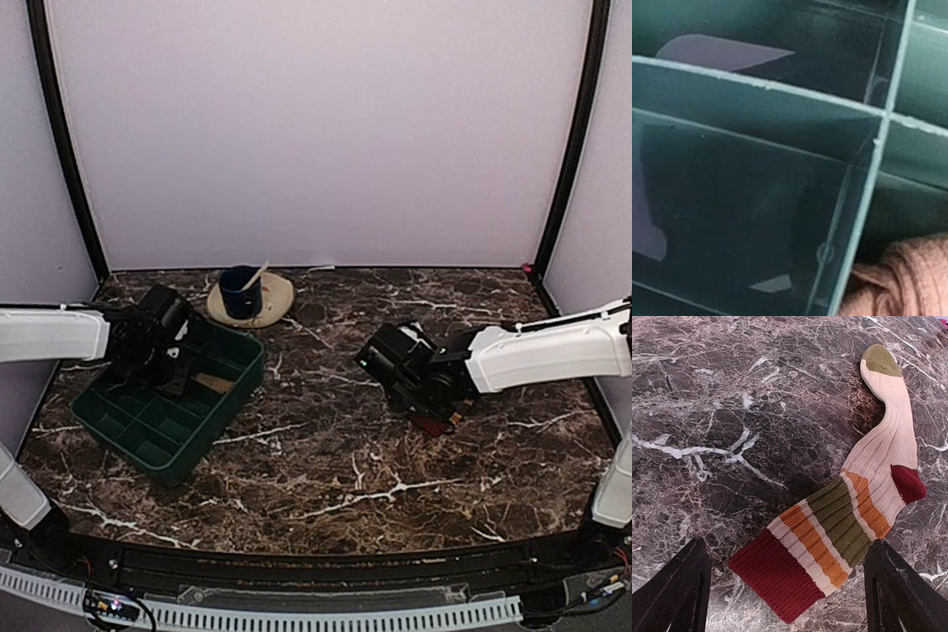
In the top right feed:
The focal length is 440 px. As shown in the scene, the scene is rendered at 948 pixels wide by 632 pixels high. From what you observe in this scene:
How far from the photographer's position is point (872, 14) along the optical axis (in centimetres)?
17.4

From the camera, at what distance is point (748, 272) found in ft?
0.536

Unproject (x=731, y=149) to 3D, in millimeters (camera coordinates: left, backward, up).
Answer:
(22, -167, 3)

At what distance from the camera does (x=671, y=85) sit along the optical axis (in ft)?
0.348

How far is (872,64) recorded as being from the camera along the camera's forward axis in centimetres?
17.2

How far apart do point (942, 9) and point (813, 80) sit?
0.205 ft

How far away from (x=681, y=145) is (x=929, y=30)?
0.112 m

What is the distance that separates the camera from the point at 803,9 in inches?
6.98

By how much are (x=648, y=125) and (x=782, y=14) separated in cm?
7.1

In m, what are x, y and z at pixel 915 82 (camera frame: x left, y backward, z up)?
(-0.051, -0.174, 0.031)

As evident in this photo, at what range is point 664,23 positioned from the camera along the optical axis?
0.589 feet

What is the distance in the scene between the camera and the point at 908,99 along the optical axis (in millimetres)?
172

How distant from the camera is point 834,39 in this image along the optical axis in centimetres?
17.5

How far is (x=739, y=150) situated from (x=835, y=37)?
60mm

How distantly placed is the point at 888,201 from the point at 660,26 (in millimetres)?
118

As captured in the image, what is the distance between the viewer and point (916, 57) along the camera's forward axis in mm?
175

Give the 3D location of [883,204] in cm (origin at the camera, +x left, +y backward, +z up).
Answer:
(-3.5, -16.2, -1.7)
